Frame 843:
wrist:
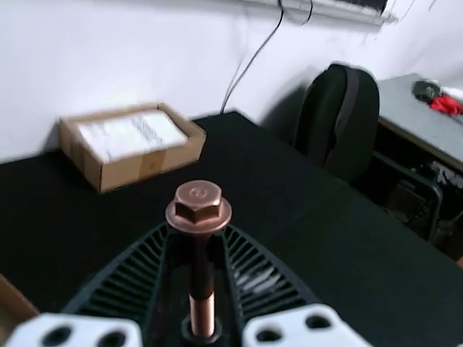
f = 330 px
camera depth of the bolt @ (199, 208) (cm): 11.0
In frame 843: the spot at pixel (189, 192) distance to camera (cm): 11.7
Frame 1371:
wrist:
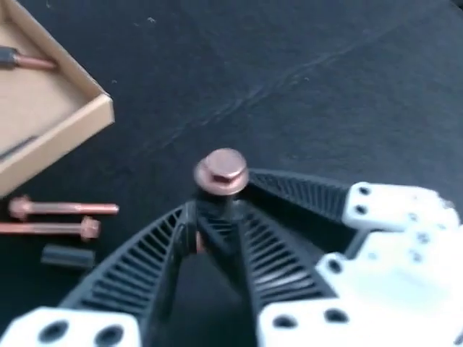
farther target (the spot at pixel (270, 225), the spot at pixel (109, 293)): spot at pixel (270, 225)
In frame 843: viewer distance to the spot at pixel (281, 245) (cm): 47.8
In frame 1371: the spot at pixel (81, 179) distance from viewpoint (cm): 26.1
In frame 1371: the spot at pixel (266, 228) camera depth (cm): 10.6
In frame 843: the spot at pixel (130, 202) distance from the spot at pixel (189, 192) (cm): 34.5
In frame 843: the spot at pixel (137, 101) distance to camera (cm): 60.3
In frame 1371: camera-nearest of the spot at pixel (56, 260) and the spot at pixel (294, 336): spot at pixel (294, 336)
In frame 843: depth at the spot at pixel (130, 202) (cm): 44.1
